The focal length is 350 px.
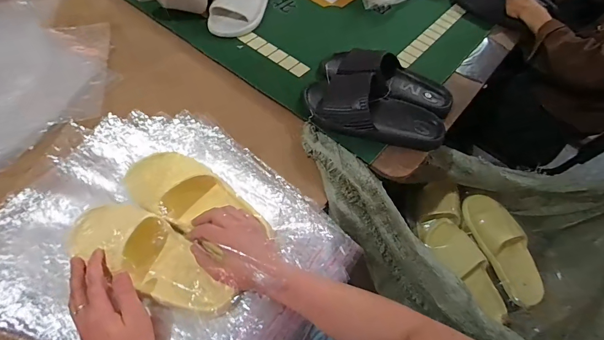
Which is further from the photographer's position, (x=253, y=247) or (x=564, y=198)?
(x=564, y=198)

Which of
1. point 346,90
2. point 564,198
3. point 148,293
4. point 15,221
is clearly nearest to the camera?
point 148,293

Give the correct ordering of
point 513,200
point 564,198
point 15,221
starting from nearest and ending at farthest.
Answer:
point 15,221, point 564,198, point 513,200

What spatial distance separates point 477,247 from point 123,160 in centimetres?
71.4

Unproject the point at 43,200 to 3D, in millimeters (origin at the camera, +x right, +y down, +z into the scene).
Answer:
(-373, 45, 545)

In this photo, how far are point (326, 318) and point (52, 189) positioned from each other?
445mm

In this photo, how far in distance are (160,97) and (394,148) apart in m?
0.450

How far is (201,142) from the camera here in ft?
2.041

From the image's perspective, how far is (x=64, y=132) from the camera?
1.949 ft

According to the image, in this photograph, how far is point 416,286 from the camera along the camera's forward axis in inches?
25.36

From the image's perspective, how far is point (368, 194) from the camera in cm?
62.1

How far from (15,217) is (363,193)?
0.517 metres

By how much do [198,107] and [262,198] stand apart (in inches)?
9.17

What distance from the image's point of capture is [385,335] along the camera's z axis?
44.1 centimetres

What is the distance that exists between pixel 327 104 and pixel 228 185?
244mm

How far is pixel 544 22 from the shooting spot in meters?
0.784

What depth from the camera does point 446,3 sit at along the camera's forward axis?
3.070 feet

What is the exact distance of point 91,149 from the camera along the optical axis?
58.8 cm

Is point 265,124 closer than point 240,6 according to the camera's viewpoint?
Yes

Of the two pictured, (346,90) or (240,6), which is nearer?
(346,90)

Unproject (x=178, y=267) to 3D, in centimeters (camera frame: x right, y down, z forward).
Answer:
(-16.8, 13.5, 50.3)

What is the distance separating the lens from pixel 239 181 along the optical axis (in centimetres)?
58.9

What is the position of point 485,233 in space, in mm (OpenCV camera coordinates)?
(408, 140, 752)
